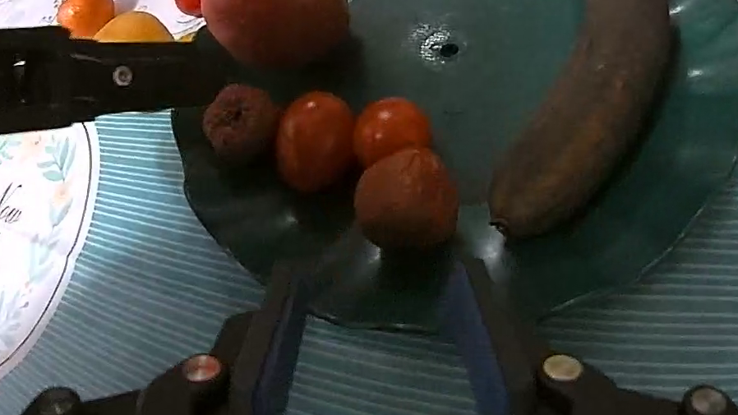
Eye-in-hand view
further back: the cherry tomato at (315, 134) or the dark green wavy plate - The dark green wavy plate
which nearer the red rough-skinned fruit at (274, 4) or the big yellow fruit at (132, 26) - The red rough-skinned fruit
the cherry tomato at (315, 134) est. width - 0.028 m
